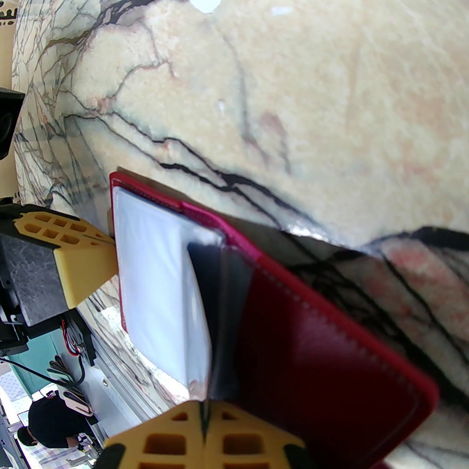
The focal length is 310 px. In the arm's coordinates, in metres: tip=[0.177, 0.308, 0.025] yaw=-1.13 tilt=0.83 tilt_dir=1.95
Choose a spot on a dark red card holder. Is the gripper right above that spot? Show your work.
Dark red card holder: pixel (315, 375)
Spot straight below the gripper: (245, 366)
Offset right in the picture ≈ 0.025 m
Offset up in the picture ≈ 0.013 m (measured in the arm's xy plane; from this camera angle, the point appears below the landing spot)
Picture right, in the arm's axes = (cos(yaw), sin(yaw)) = (cos(-1.13), sin(-1.13)) = (0.427, -0.904)
Picture up, in the arm's axes = (-sin(yaw), cos(yaw)) = (0.904, 0.427)
Move = offset right × picture right + offset up × picture up = 0.025 × (0.427, -0.904) + 0.013 × (0.904, 0.427) = (0.022, -0.017) m
Goal = tip + move = (0.177, 0.308) + (0.022, -0.017) = (0.199, 0.291) m
Length of the move = √(0.022² + (-0.017)²) = 0.028 m
Lined up (within 0.02 m)? 0.028 ≥ 0.02, so no
